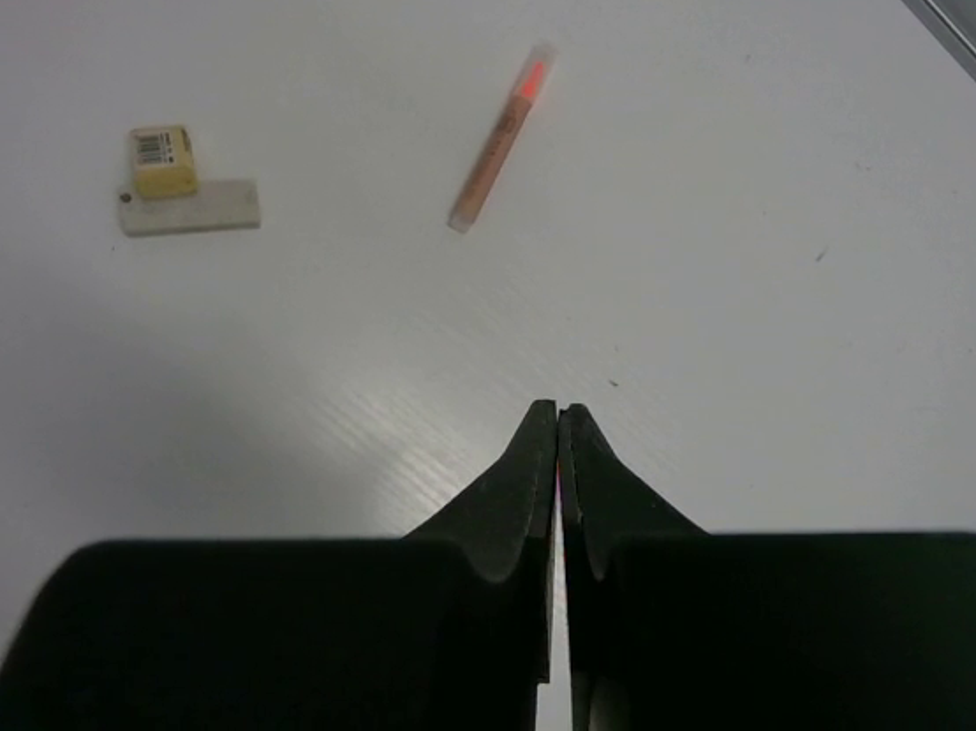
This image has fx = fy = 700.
- Left/right offset of the yellow block with respect to the end effector, in cm?
- 16.6 centimeters to the left
- I need the approach-axis distance from the fingertips to the yellow block. In cm, please.
- 15.8 centimeters
